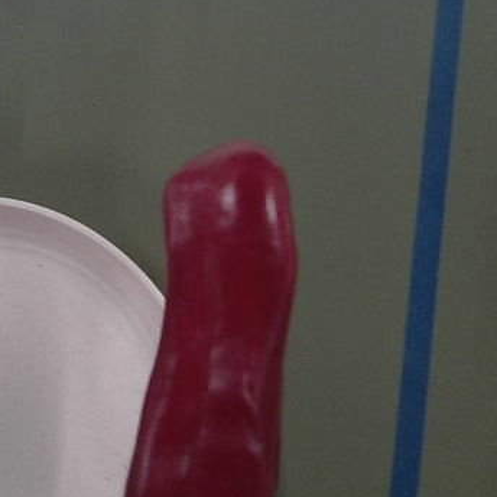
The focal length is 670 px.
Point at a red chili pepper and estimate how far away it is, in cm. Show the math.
Pixel: (205, 452)
Edge pixels: (163, 331), (285, 341)
Span in the image = sqrt((285 - 163)**2 + (341 - 331)**2) = 122 px
True span ~ 2.7 cm
Distance = focal length * true span / span in the image = 670 * 2.7 / 122 = 14.8 cm
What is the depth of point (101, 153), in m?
0.297
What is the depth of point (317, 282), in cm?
27.4
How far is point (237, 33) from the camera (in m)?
0.293
